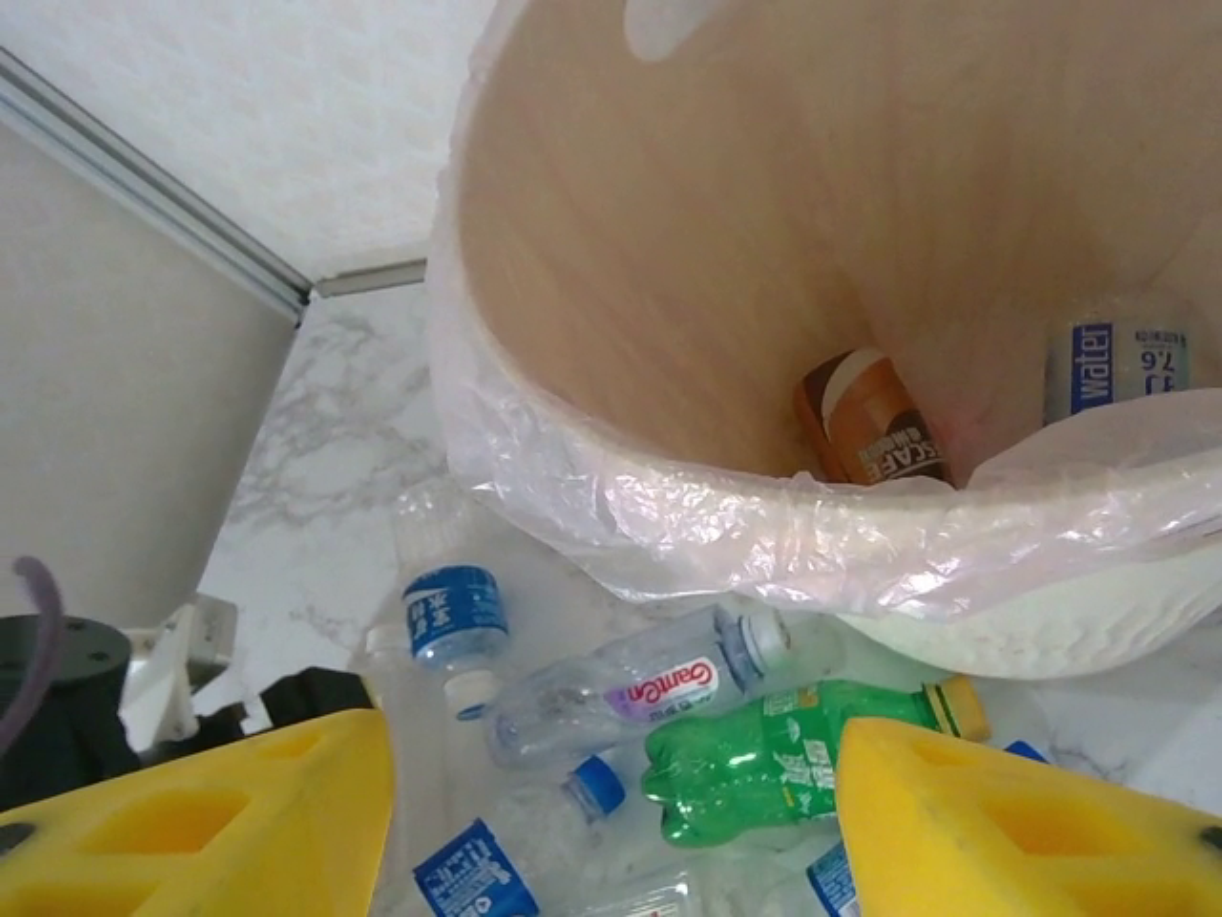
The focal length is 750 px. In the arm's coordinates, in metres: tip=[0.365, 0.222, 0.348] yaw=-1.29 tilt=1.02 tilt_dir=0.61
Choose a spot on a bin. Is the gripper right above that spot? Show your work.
Bin: pixel (764, 190)
Spot straight below the gripper: (943, 851)
Error right in the picture ≈ -0.006 m
Error up in the picture ≈ 0.262 m
Picture right, in the arm's axes = (cos(yaw), sin(yaw)) = (cos(-1.29), sin(-1.29)) = (0.277, -0.961)
Picture up, in the arm's axes = (-sin(yaw), cos(yaw)) = (0.961, 0.277)
Move = error right × picture right + error up × picture up = -0.006 × (0.277, -0.961) + 0.262 × (0.961, 0.277) = (0.250, 0.078) m
New position = tip + move = (0.365, 0.222) + (0.250, 0.078) = (0.615, 0.300) m
Distance to move = √(0.250² + 0.078²) = 0.262 m
Lined up (within 0.02 m)? 0.262 ≥ 0.02, so no
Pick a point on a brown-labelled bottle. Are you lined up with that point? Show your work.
Brown-labelled bottle: pixel (871, 421)
Spot straight below the gripper: (943, 851)
Error right in the picture ≈ 0.009 m (measured parallel to the ground, though from here the point appears left of the landing spot)
Error up in the picture ≈ 0.194 m
Picture right, in the arm's axes = (cos(yaw), sin(yaw)) = (cos(-1.29), sin(-1.29)) = (0.277, -0.961)
Picture up, in the arm's axes = (-sin(yaw), cos(yaw)) = (0.961, 0.277)
Move = error right × picture right + error up × picture up = 0.009 × (0.277, -0.961) + 0.194 × (0.961, 0.277) = (0.189, 0.045) m
New position = tip + move = (0.365, 0.222) + (0.189, 0.045) = (0.554, 0.267) m
Distance to move = √(0.189² + 0.045²) = 0.194 m
Lined up (within 0.02 m)? 0.194 ≥ 0.02, so no
